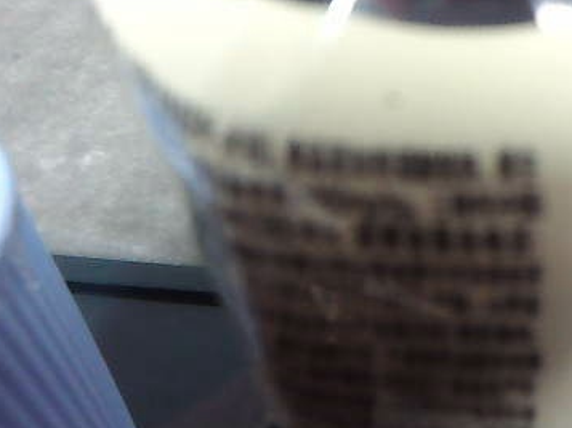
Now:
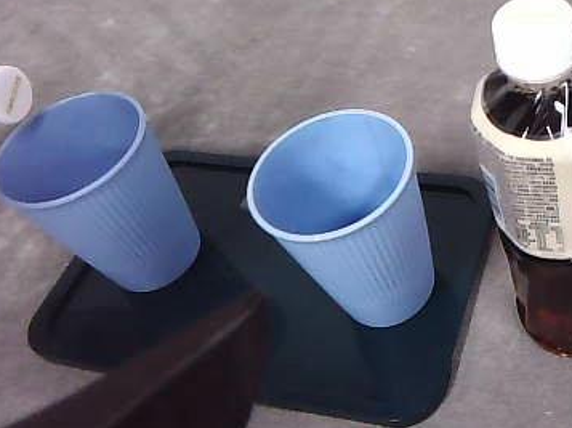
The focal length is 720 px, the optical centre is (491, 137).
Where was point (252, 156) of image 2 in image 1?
out of view
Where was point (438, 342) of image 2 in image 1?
out of view
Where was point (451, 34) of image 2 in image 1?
hidden
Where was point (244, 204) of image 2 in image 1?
out of view
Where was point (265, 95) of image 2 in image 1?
out of view
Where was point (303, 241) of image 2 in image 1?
out of view
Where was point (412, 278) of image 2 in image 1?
out of view
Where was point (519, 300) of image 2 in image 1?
out of view
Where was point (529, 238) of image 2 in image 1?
out of view
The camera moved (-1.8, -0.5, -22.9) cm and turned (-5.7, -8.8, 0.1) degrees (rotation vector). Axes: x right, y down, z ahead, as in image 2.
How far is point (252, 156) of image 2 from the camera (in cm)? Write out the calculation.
Same point in image 1: out of view, so can't triangulate
Depth by eye ~ 51.7 cm
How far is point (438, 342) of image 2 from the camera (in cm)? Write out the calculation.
Same point in image 1: out of view, so can't triangulate
Depth by eye ~ 39.7 cm
